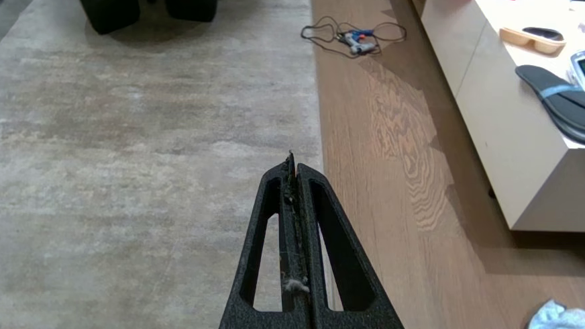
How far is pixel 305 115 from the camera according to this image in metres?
1.65

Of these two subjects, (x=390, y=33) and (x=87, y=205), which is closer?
(x=87, y=205)

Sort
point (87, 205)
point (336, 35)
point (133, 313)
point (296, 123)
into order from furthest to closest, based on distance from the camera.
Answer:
point (336, 35), point (296, 123), point (87, 205), point (133, 313)

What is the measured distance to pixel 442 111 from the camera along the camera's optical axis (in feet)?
5.64

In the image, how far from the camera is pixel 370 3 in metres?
2.33

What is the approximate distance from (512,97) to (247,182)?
77.4 centimetres

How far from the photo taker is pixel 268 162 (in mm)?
1370

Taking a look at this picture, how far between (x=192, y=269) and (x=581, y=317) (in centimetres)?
97.5

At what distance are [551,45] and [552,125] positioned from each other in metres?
0.30

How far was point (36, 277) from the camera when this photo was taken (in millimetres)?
1094

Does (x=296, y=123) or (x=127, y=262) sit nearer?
(x=127, y=262)

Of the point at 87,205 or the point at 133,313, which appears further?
the point at 87,205

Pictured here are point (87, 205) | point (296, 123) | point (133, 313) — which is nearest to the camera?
point (133, 313)

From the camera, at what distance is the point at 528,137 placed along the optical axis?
1.12 meters

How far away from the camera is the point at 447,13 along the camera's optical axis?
5.508 feet

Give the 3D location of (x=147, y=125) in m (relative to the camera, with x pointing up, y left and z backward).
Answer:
(0.138, 0.524, -1.554)

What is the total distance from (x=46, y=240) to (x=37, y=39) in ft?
3.81

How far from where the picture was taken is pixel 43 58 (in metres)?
1.81

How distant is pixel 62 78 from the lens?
172.7 cm

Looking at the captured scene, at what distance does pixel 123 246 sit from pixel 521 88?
3.701ft

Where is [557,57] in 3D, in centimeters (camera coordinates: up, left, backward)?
(28.0, -69.8, -123.4)

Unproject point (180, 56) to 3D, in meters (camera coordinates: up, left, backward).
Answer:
(0.459, 0.480, -1.879)

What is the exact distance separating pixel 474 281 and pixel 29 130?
1.52 m
